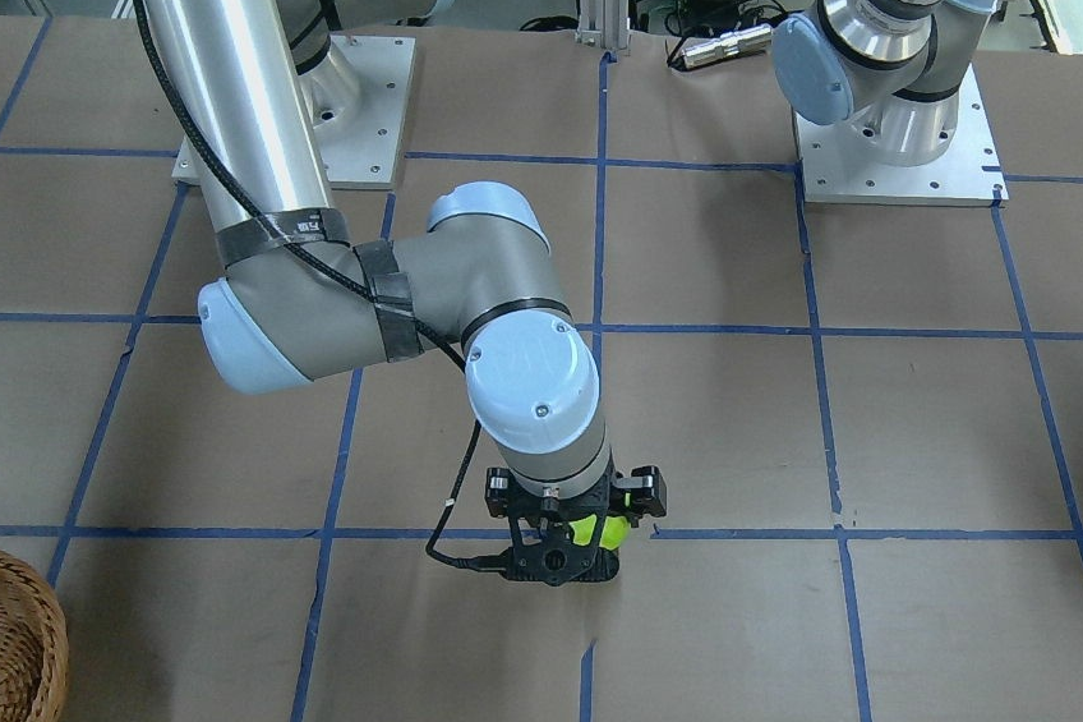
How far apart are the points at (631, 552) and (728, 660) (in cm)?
13.2
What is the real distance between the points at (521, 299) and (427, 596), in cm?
37.5
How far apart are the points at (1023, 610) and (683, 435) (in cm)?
36.4
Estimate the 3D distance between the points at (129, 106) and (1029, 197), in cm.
111.9
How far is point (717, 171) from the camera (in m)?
1.093
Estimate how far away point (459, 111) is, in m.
1.126
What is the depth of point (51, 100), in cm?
109.9
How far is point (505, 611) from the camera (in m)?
0.813
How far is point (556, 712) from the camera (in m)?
0.768
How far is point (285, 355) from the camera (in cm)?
55.0
